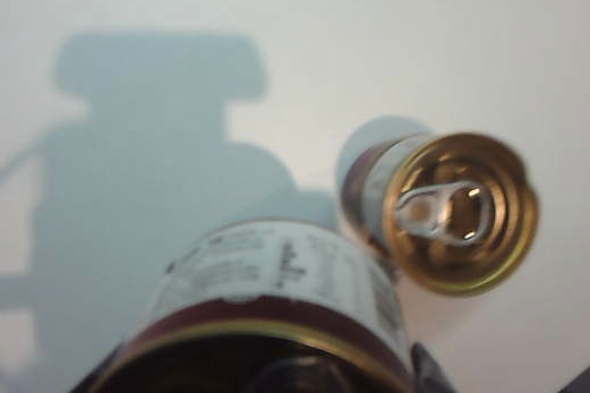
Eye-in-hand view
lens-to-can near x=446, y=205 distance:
170mm
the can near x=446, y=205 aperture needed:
50mm
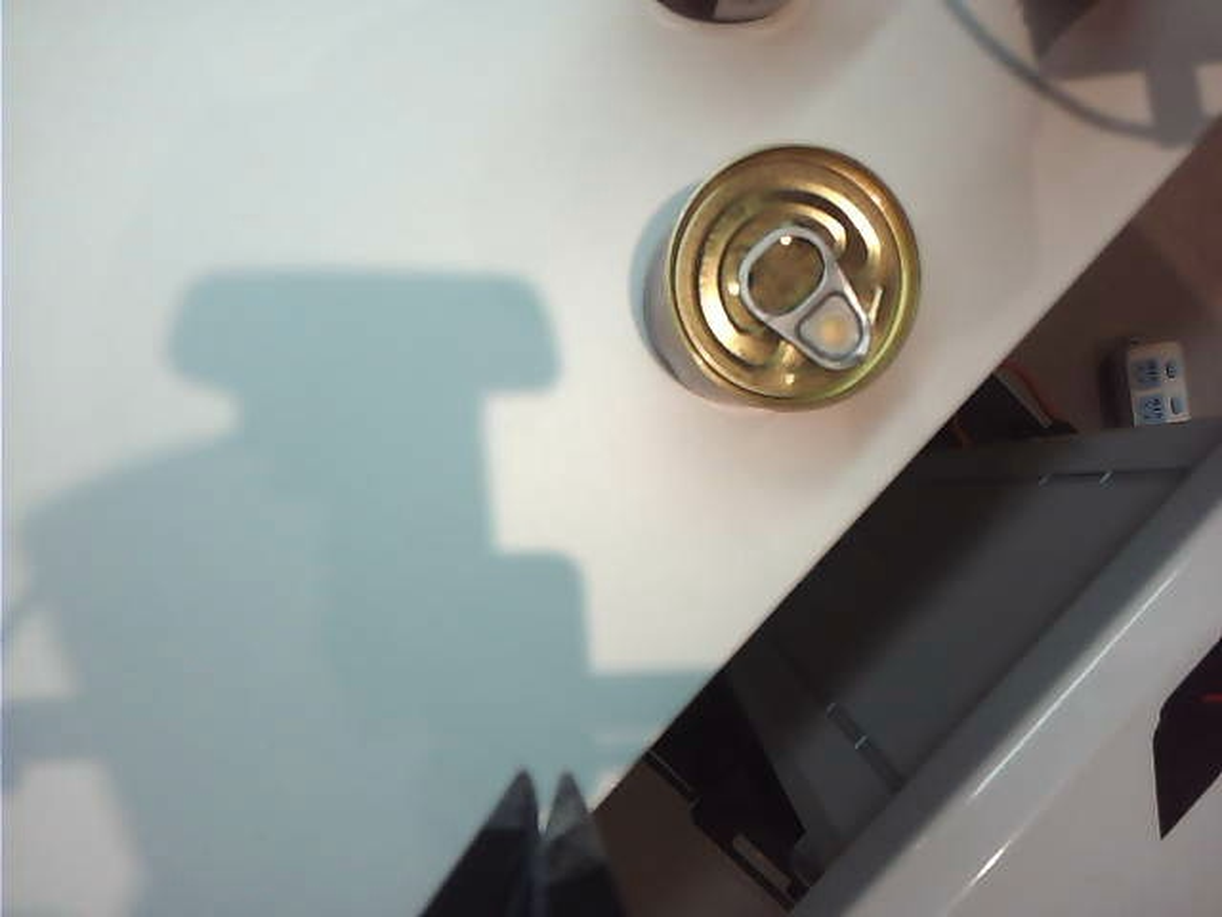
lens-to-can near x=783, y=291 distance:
182mm
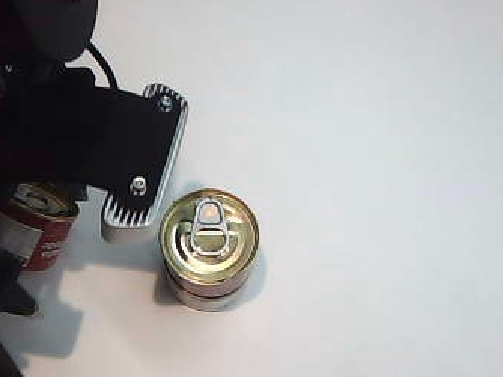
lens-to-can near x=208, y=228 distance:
368mm
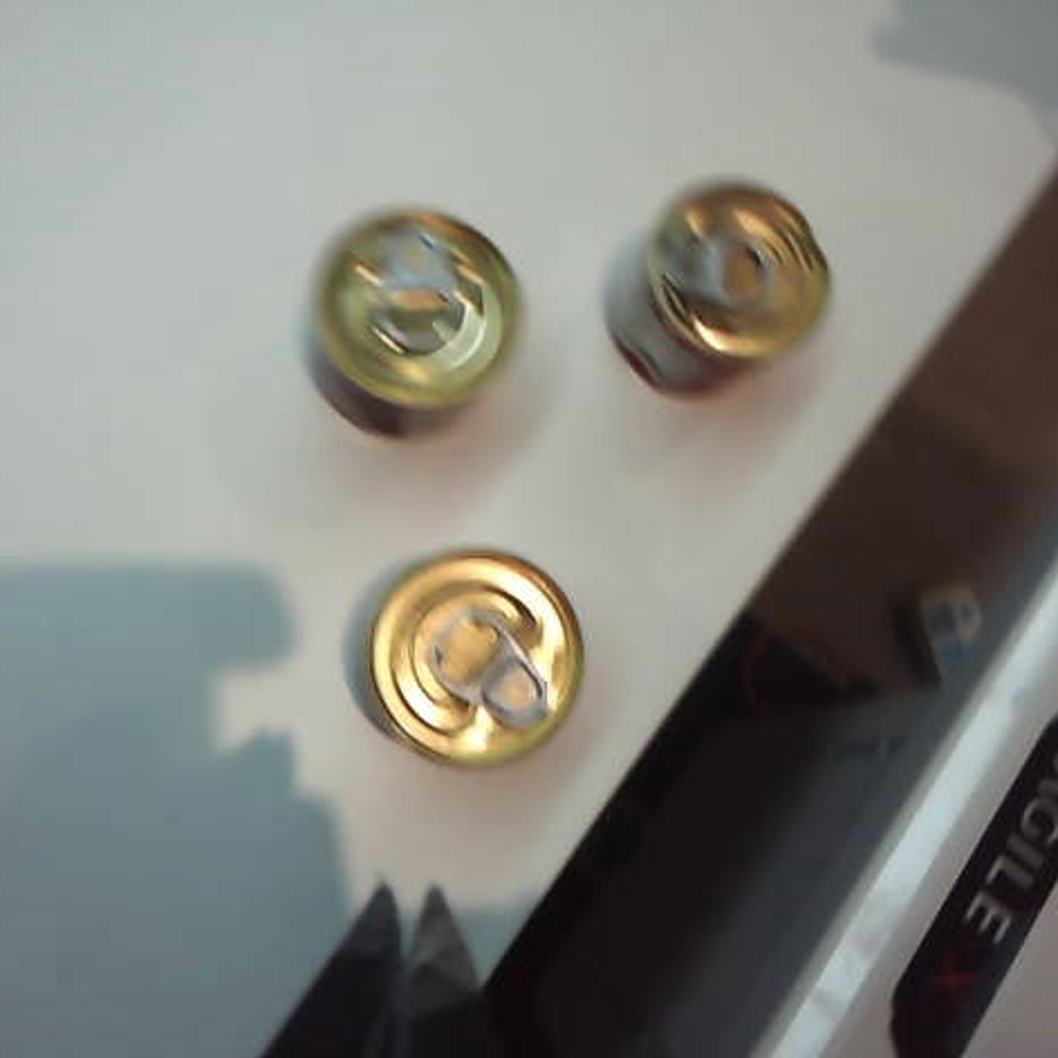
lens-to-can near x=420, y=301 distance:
259mm
